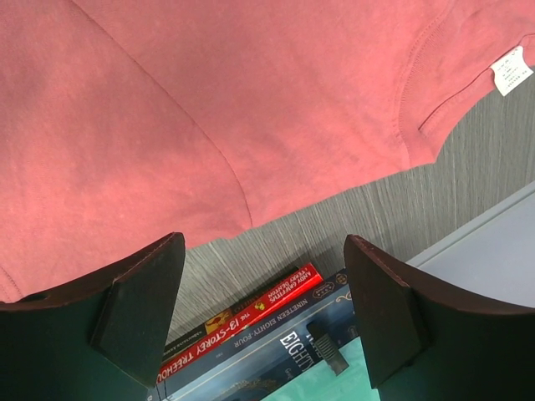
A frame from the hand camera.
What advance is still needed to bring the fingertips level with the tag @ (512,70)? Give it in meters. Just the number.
0.158
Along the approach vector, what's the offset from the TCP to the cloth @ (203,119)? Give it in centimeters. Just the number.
8.0
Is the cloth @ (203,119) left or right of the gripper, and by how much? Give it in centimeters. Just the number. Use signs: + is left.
+3.6
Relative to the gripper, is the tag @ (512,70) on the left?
no
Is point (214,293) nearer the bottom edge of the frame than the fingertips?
yes
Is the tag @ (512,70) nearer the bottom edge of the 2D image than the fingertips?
no
